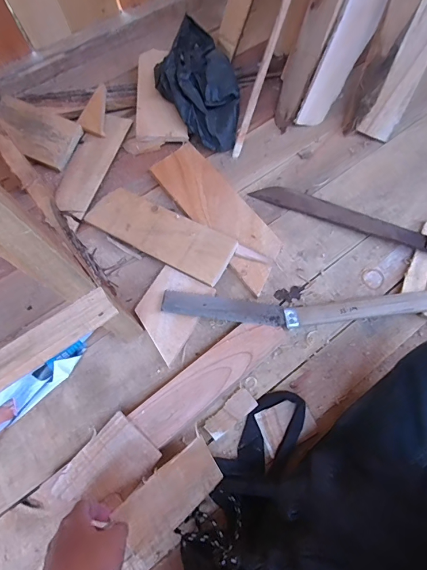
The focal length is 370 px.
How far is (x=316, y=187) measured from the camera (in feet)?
2.257

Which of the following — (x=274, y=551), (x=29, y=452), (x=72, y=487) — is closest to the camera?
(x=274, y=551)

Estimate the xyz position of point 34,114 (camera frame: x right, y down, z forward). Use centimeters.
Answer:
(-32.4, -30.8, 67.0)

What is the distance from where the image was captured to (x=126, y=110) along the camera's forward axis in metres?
0.723

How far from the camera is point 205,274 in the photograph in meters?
0.589

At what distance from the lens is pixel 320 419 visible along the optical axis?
1.738 ft

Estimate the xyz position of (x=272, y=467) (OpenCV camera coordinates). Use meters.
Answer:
(0.080, 0.249, 0.503)

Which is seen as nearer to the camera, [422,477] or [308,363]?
[422,477]

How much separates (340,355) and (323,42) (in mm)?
522

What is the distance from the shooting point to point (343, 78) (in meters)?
0.696

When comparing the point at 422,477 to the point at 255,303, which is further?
the point at 255,303

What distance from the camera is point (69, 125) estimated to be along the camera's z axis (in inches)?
26.75

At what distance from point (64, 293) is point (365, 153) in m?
0.626

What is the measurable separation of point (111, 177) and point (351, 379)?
53.6 cm

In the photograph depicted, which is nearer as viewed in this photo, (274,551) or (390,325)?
(274,551)

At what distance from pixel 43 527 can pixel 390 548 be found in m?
0.413

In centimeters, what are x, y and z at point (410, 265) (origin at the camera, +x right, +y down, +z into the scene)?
(32.4, -3.2, 60.7)

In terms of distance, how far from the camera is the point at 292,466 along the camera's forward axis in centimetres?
50.5

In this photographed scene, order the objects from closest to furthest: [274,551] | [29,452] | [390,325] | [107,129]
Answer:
1. [274,551]
2. [29,452]
3. [390,325]
4. [107,129]

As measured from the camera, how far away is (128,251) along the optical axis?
623 mm

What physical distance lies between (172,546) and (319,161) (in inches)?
26.45

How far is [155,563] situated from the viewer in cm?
46.5

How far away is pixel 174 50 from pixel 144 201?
309mm
